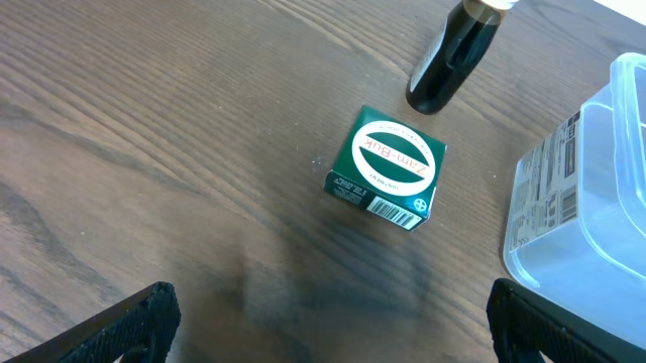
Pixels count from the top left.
(1) Within the frame, could more equal-width items be lined up side by side to the right of the container located at (575,237) than to its left?
Solution: no
(2) To tow the small bottle located at (458,46) closer to the centre of the photo, which side of it should the rope be tied to, right or left?
Solution: left
